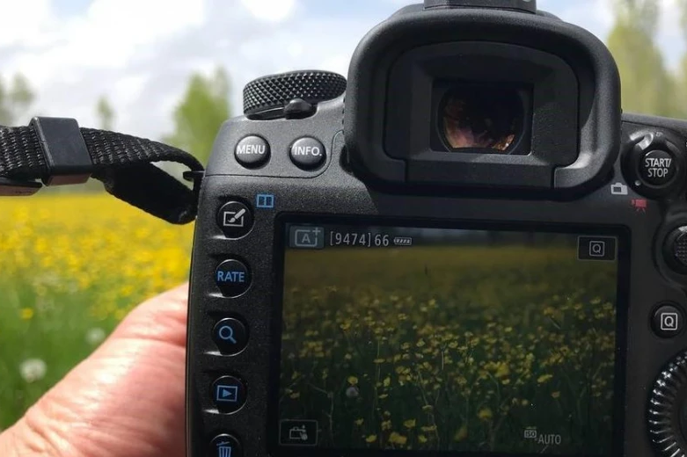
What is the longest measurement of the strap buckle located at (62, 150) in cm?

1.5 cm.

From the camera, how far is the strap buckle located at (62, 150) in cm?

22.5 cm.

